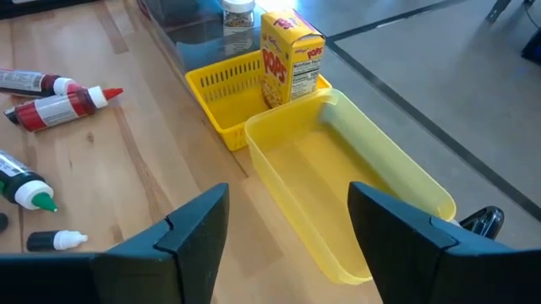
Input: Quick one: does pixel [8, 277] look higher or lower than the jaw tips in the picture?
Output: lower
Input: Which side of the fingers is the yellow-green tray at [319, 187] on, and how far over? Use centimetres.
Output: right by 4.8 cm
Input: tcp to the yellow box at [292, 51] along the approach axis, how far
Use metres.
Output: 0.198 m
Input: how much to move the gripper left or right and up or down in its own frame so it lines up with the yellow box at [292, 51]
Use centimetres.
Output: right by 1.2 cm, up by 5.2 cm
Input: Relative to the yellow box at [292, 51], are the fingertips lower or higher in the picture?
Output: lower
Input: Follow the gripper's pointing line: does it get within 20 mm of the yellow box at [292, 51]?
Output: no
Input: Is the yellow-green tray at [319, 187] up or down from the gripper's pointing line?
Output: down
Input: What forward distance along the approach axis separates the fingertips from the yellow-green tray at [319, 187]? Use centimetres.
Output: 18.6 cm
